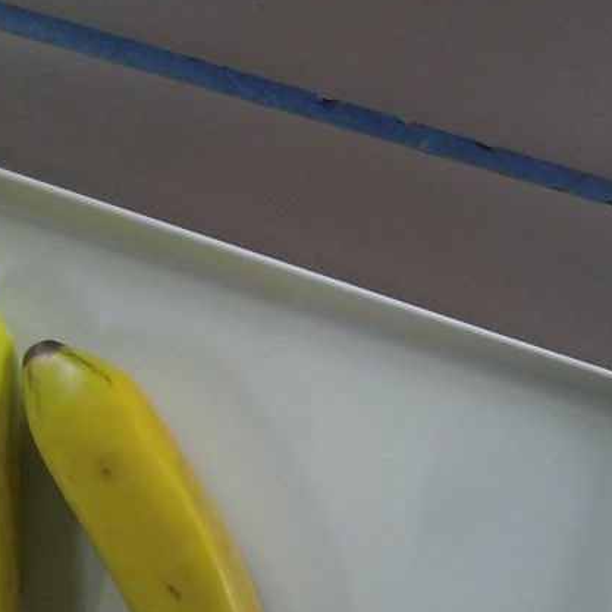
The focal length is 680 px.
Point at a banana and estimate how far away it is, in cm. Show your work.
Position in the image: (150, 521)
Opposite edges: (94, 544), (203, 489)
Span in pixels = √((203 - 94)² + (544 - 489)²) = 122 px
Actual span ≈ 3.3 cm
Depth = focal length × actual span / span in pixels = 680 × 3.3 / 122 = 18.4 cm
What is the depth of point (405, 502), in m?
0.24
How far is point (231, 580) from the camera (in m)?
0.19
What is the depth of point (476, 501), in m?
0.24
